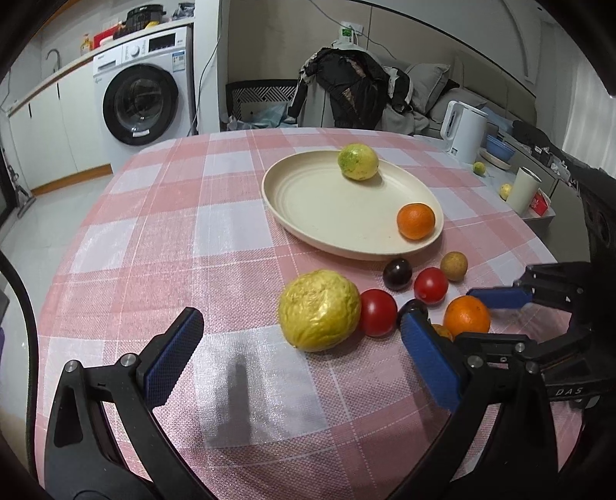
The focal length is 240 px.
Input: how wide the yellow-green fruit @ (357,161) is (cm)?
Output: 5.7cm
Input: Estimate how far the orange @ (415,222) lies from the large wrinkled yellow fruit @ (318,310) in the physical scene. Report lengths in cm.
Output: 15.0cm
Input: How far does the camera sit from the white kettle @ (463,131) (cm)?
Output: 74.2cm
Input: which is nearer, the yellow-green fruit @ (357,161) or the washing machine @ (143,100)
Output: the yellow-green fruit
